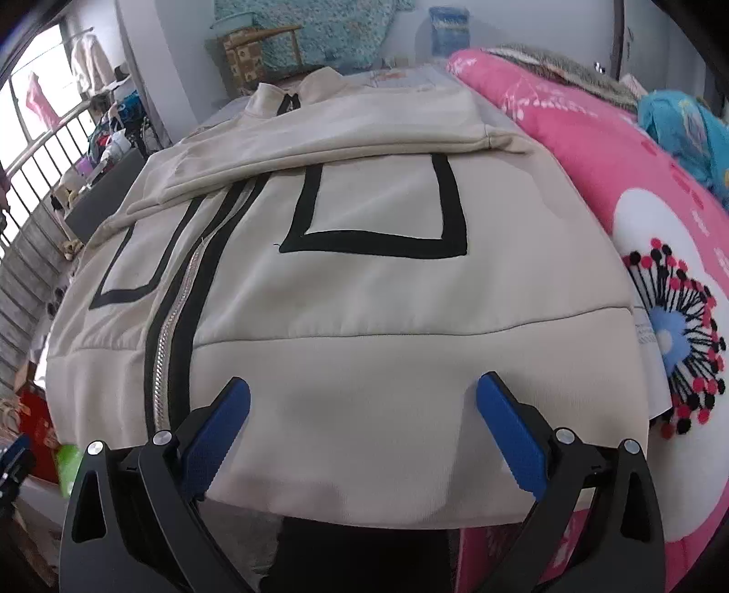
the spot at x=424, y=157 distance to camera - 21.2 cm
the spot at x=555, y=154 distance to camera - 21.0 cm
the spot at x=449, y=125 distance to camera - 22.1 cm
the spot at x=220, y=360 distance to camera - 13.8 cm
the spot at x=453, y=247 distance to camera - 15.3 cm
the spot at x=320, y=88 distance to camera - 34.1 cm
